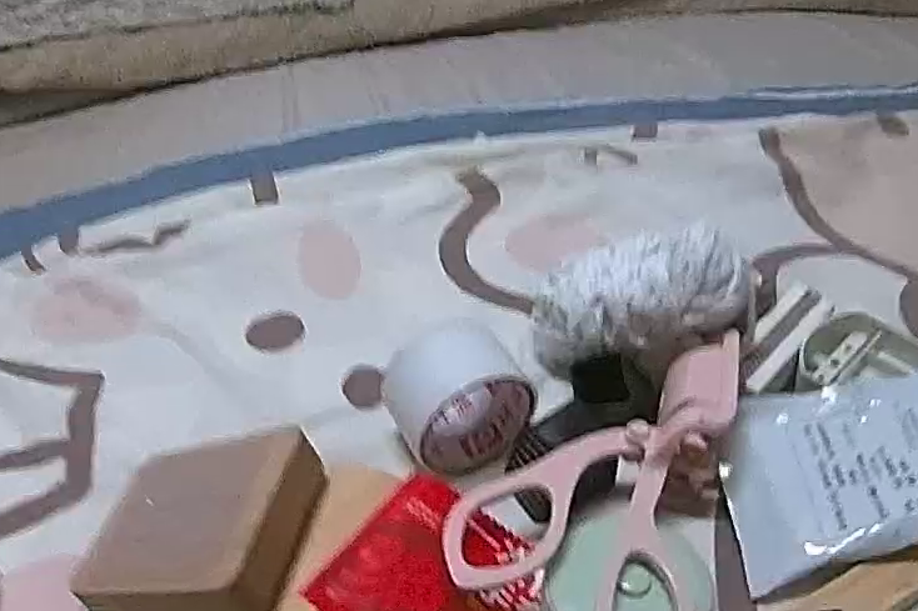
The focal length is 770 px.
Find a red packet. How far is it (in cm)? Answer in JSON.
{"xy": [430, 609], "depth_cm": 18.6}
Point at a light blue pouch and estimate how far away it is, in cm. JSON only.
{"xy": [874, 477], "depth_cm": 21.0}
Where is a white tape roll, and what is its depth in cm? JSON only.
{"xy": [462, 396], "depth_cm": 22.6}
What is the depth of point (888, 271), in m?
0.307
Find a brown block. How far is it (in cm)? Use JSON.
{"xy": [205, 521], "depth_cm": 21.2}
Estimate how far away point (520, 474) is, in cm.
21.4
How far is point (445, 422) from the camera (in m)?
0.227
